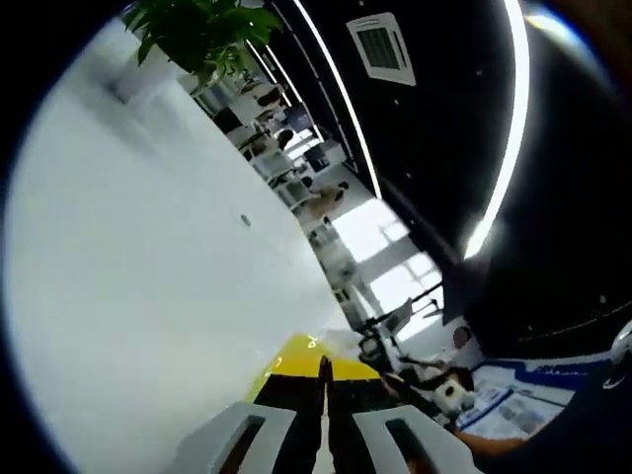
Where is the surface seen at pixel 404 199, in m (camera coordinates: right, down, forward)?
(1.858, -1.404, 4.668)

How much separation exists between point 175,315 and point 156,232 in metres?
0.113

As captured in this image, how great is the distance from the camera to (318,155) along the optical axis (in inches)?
136.18

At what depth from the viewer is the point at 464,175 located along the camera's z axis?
2.401 metres

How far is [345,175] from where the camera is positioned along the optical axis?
6513 millimetres

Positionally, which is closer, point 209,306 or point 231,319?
point 209,306

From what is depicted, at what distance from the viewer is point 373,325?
3.469 feet

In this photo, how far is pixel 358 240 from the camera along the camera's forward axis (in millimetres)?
5515

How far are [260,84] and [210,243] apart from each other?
8.149 feet

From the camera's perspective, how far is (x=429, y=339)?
12.985 ft

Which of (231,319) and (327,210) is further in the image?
(327,210)

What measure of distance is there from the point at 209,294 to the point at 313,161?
373.8 centimetres

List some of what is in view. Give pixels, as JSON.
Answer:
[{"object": "blue wall posters", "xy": [513, 410]}]

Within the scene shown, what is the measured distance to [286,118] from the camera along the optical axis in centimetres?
271.3

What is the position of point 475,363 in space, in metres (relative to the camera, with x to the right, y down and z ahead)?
(3.160, 2.246, 3.206)

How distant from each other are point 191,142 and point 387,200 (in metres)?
5.857

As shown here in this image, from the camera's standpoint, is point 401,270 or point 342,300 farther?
point 401,270

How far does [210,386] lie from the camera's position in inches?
6.50
